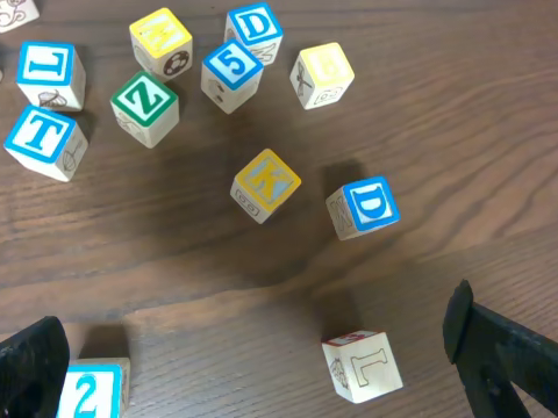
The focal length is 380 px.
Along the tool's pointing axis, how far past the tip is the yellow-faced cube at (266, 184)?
That'd be 5.4 inches.

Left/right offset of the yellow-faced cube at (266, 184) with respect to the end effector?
Close to 0.4 inches to the right.

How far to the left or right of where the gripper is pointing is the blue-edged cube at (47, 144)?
About 4.5 inches to the left, I think.

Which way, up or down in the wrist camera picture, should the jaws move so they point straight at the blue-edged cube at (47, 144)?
Up, in its own frame.

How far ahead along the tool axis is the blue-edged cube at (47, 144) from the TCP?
Around 5.2 inches to go.

